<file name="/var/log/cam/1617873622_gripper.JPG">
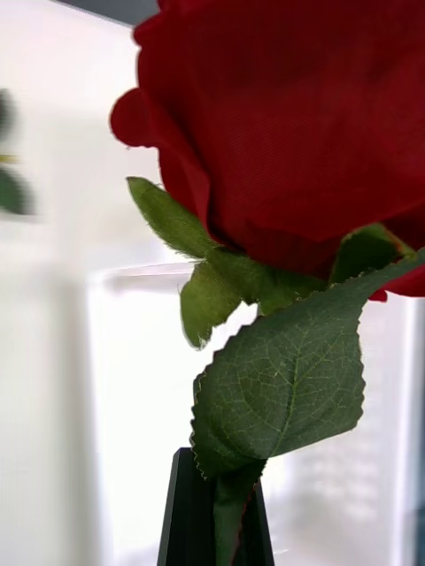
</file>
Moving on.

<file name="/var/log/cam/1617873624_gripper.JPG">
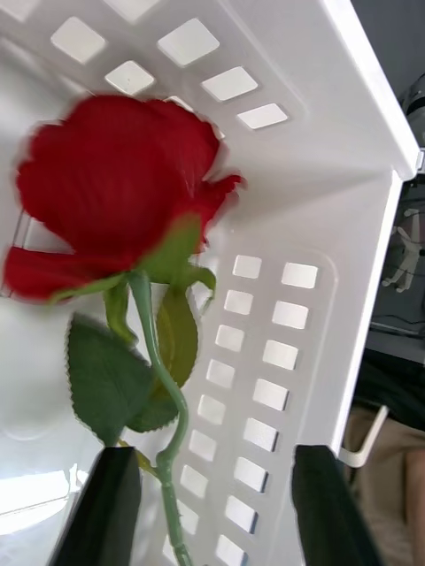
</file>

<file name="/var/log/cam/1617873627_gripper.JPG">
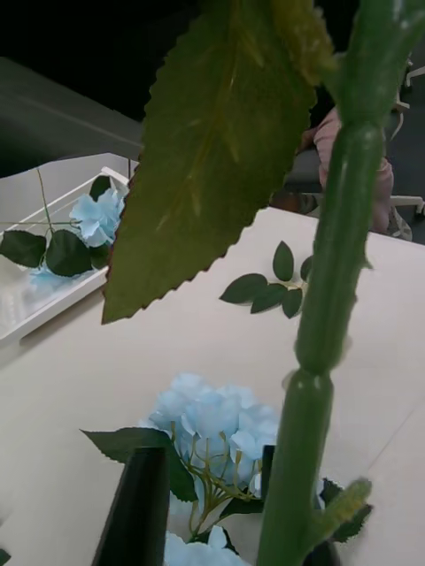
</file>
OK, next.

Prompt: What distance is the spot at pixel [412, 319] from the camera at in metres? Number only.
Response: 0.376

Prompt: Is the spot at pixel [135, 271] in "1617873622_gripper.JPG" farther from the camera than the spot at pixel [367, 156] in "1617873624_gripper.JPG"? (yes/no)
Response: Yes.

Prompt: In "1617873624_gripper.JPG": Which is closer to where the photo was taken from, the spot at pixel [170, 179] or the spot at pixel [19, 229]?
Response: spot at pixel [170, 179]

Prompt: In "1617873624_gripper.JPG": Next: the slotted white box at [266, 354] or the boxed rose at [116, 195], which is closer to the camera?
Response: boxed rose

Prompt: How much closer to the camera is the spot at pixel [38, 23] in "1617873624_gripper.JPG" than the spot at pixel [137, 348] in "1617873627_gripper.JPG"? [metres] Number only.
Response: 0.365

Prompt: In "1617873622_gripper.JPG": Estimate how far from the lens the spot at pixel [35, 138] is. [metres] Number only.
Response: 0.259

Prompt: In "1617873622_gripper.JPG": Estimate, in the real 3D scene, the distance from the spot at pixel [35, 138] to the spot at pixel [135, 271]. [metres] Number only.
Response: 0.127

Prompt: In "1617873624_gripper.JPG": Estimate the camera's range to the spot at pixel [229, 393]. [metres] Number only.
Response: 0.230

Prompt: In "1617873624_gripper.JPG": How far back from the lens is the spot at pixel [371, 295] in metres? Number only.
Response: 0.189

